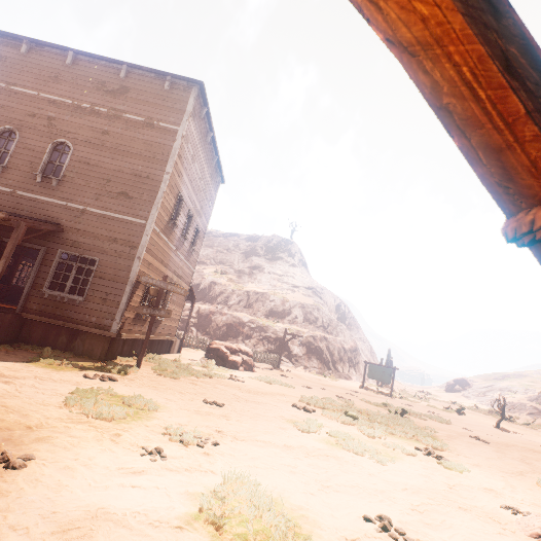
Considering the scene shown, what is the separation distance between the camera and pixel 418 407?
20225mm

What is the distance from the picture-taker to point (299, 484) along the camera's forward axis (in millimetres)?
4723

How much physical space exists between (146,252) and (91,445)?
28.2 ft

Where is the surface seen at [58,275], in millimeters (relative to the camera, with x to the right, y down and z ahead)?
(-7343, 178, 11862)

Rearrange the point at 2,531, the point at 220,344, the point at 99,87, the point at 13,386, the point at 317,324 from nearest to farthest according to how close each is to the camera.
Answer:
the point at 2,531, the point at 13,386, the point at 99,87, the point at 220,344, the point at 317,324

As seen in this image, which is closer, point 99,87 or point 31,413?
point 31,413

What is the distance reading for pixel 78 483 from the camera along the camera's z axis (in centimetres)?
361

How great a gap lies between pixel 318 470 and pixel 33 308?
1072 centimetres

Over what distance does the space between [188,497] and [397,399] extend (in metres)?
22.9

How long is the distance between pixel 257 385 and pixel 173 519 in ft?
35.6

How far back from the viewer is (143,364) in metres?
12.4

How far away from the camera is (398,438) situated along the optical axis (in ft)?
31.9

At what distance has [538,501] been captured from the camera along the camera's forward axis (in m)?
6.38

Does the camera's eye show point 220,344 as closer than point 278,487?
No

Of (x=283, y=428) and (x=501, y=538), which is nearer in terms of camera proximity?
(x=501, y=538)

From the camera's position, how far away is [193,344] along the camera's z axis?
88.8 feet

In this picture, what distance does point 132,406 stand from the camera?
6544mm

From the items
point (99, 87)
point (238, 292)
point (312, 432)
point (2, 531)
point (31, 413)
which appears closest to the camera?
point (2, 531)

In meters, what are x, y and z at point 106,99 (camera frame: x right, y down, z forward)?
(-6.35, -6.66, 13.23)

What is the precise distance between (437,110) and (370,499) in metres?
5.66

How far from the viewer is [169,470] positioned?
4.38 m

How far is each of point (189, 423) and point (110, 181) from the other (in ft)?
31.5

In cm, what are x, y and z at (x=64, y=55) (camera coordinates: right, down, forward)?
(-815, -854, 1359)
